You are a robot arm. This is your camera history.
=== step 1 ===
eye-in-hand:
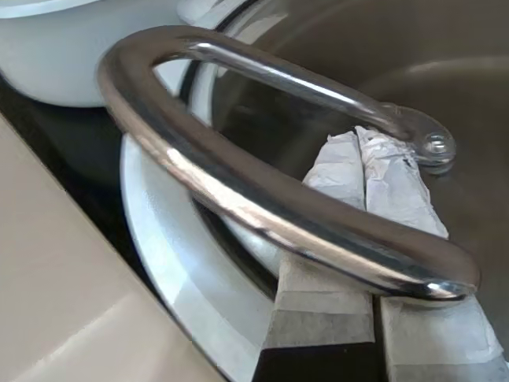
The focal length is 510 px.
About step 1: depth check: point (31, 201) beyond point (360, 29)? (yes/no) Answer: yes
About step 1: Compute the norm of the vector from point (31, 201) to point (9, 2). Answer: Looks like 15.8 centimeters.
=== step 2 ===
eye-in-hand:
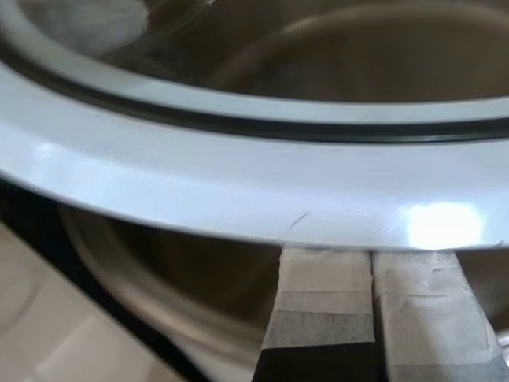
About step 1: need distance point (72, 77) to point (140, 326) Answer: It's about 25.4 centimeters.
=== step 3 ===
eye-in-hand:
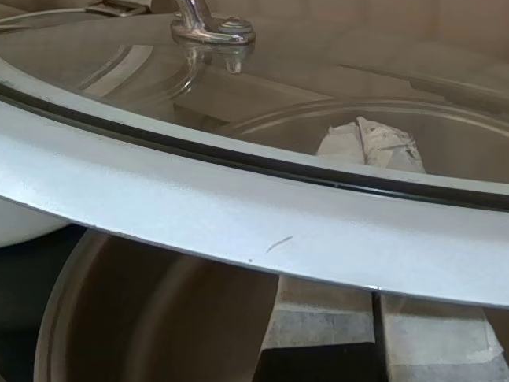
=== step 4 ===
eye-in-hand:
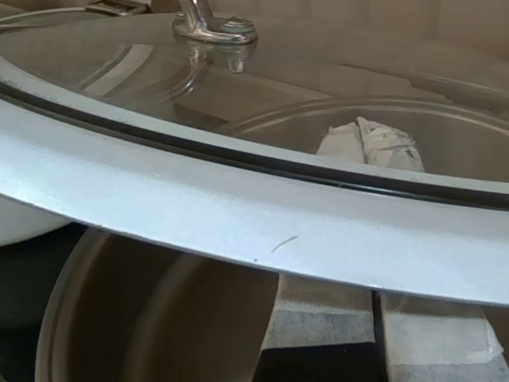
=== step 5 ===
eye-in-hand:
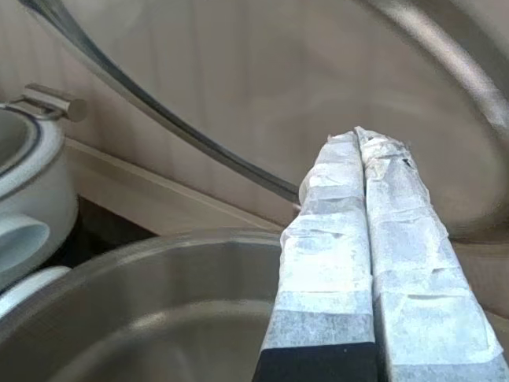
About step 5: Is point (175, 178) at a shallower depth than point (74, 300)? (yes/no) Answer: no
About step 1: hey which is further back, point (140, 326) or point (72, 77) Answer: Looks like point (72, 77).
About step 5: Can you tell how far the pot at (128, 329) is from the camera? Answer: 43.4 centimeters from the camera.
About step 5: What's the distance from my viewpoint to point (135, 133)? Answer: I'd say 75.8 centimeters.
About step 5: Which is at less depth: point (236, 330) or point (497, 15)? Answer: Point (497, 15) is closest.
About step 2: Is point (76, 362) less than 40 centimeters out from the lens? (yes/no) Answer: yes
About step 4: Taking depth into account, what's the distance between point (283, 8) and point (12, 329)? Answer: I get 42.4 centimeters.
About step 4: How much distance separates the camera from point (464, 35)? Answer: I'd estimate 44.0 centimeters.
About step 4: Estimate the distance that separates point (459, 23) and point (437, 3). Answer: Straight line: 2.8 centimeters.
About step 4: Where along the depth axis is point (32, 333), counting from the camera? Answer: Depth: 41.3 centimeters.
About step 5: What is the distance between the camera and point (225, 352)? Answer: I'd say 43.5 centimeters.
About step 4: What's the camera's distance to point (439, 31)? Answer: Maybe 45.6 centimeters.
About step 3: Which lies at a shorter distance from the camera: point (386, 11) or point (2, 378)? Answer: Point (2, 378) is nearer the lens.
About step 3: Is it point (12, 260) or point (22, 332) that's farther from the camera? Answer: Farther: point (12, 260)
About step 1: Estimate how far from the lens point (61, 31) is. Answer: Roughly 42.6 centimeters.
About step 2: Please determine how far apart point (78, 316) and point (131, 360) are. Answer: Just about 4.8 centimeters.
